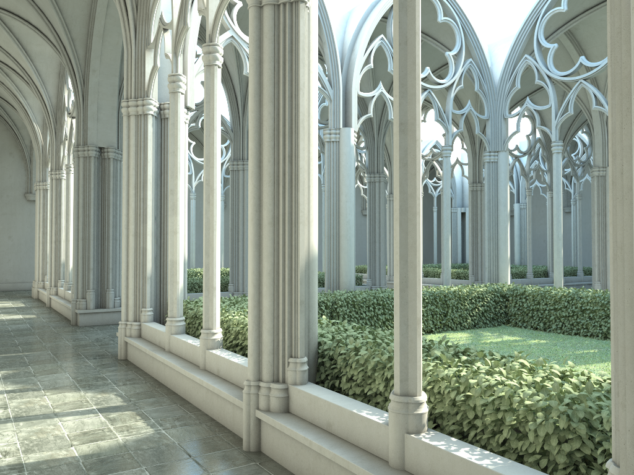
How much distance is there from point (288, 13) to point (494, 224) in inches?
382

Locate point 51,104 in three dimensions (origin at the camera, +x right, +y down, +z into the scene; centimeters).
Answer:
(-781, -392, 1613)

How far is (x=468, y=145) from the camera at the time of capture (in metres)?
19.6

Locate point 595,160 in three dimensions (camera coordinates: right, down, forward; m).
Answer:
(8.00, -2.21, 15.74)

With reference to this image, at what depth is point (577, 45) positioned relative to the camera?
1497 centimetres

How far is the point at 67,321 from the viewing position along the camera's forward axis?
1295 cm

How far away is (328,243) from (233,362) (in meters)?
5.37

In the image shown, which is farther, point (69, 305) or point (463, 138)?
point (463, 138)

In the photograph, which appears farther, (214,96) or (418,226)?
(214,96)

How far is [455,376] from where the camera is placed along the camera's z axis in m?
4.08

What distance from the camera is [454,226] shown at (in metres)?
30.9

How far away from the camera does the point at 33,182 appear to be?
2314 centimetres

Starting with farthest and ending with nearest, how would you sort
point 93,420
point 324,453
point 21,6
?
point 21,6
point 93,420
point 324,453

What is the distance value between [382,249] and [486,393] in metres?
13.6

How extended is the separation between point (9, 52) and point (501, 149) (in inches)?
548

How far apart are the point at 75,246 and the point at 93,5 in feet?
17.3

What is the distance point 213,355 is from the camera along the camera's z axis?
19.6 ft

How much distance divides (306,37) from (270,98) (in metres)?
0.63

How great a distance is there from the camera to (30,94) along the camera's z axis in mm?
18523

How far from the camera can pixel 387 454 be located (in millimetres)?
3494

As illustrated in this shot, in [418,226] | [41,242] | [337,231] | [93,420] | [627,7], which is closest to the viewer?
[627,7]

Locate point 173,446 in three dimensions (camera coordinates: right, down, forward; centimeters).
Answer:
(-125, 182, 477)

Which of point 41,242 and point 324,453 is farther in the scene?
point 41,242
